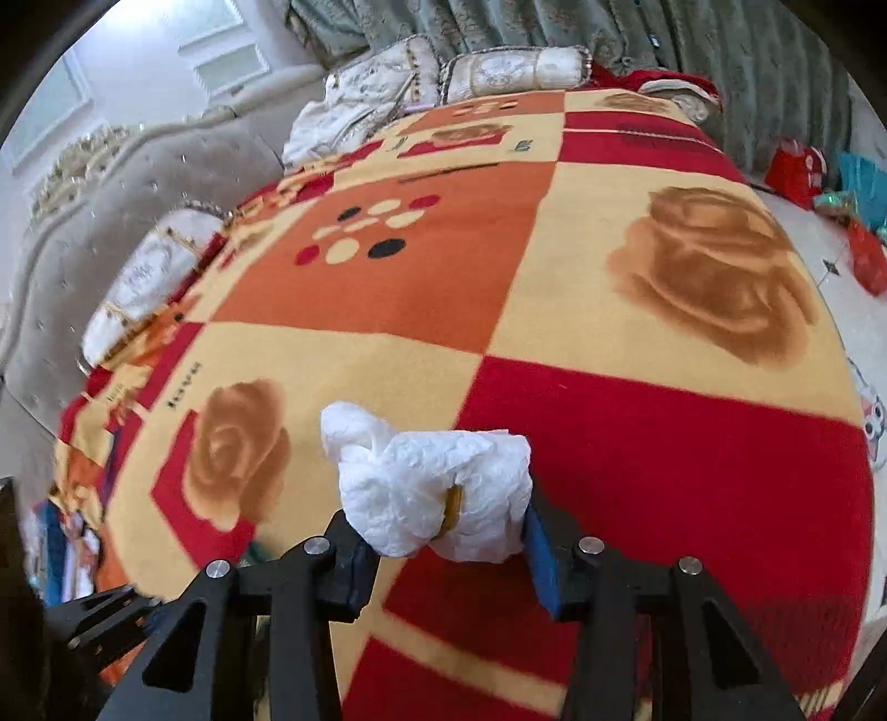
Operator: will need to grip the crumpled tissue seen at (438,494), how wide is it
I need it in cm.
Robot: Close to 3.4 centimeters.
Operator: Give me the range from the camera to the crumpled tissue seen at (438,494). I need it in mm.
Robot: Estimated at 84 millimeters.
